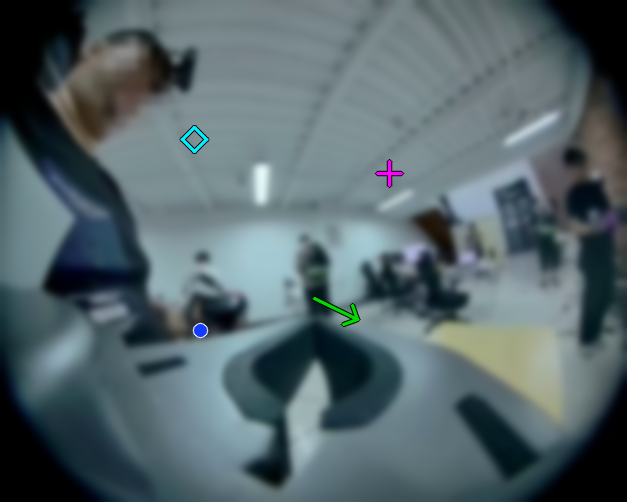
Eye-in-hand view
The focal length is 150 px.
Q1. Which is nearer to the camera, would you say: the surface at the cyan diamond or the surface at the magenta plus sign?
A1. the surface at the cyan diamond

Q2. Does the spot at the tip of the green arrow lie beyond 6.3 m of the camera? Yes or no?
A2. no

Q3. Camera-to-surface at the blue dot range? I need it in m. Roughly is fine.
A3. 0.2 m

